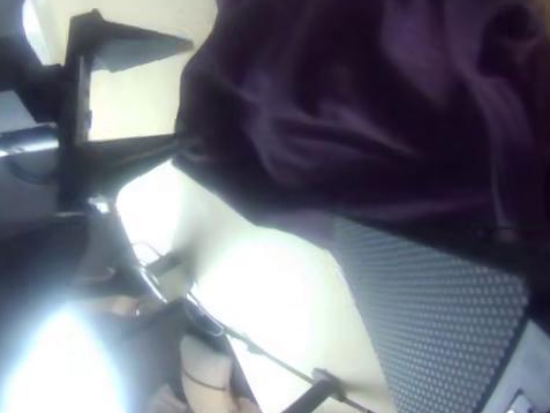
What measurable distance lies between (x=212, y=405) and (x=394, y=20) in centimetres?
233.0

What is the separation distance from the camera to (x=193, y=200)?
1.723 feet

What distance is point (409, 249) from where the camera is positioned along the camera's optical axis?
0.07 metres

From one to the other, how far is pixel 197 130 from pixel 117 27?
0.325ft

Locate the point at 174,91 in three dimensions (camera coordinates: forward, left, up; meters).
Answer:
(0.426, 0.113, 0.129)

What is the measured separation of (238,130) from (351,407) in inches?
16.51

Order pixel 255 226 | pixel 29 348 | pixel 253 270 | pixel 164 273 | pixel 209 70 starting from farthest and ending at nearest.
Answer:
pixel 164 273 → pixel 253 270 → pixel 255 226 → pixel 209 70 → pixel 29 348

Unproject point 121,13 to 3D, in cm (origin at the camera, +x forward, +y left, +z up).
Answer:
(43.2, 19.3, 24.2)

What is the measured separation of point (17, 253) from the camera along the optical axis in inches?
2.68

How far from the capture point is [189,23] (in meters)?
0.34

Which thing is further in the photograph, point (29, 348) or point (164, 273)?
point (164, 273)

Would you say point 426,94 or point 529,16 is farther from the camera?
point 426,94

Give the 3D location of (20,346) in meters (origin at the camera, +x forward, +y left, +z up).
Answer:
(0.068, 0.052, -0.033)

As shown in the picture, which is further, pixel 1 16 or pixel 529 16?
pixel 1 16

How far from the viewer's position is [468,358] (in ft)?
0.18

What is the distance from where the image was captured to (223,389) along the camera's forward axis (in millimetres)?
2078

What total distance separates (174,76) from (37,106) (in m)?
0.21

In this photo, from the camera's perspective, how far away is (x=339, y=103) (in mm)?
171

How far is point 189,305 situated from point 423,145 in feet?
2.23

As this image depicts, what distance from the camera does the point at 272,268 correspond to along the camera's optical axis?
45.3 centimetres

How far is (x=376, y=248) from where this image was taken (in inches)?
3.30

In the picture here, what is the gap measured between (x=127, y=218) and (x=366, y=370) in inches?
24.76

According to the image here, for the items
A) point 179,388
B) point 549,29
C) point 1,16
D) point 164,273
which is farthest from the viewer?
point 179,388
